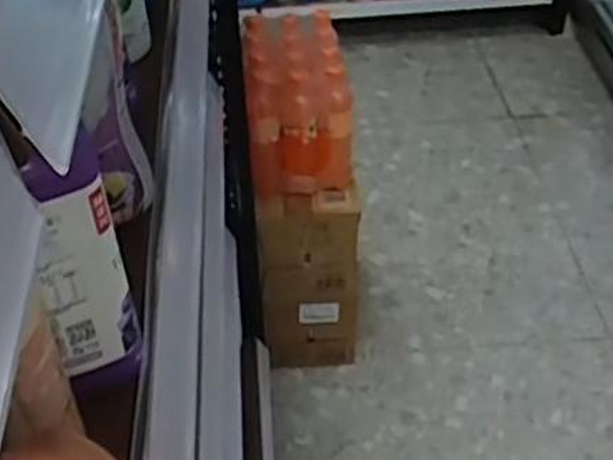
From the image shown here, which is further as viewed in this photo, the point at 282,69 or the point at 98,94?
the point at 282,69

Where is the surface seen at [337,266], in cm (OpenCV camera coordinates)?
(6.1, 7.3, 165.9)

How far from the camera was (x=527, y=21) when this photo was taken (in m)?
2.775

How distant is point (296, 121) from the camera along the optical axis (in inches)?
59.31

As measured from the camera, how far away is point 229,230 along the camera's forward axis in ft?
4.866

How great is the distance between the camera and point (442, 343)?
75.77 inches

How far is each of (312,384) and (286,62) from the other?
0.735m

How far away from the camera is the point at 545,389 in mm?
1859

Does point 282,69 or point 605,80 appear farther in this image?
point 605,80

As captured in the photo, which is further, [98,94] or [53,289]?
[98,94]

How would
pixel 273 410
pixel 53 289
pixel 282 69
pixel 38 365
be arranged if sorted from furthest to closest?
pixel 273 410 > pixel 282 69 > pixel 53 289 > pixel 38 365

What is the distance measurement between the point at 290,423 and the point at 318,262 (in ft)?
1.200

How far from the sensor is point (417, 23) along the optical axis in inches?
112.19

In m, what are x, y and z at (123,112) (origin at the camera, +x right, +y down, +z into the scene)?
(-0.103, -0.066, 0.471)

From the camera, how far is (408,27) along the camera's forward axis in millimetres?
2831

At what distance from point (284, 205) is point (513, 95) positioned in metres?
1.315

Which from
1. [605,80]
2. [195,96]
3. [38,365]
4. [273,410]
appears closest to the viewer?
[38,365]

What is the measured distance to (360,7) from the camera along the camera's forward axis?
2.825 m

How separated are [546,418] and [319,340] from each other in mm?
503

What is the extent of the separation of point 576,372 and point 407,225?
23.67 inches

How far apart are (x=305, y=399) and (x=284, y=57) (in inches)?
29.57

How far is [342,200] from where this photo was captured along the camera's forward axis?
1.598m

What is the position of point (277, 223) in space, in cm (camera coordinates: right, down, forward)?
(-5.3, -1.2, 155.5)
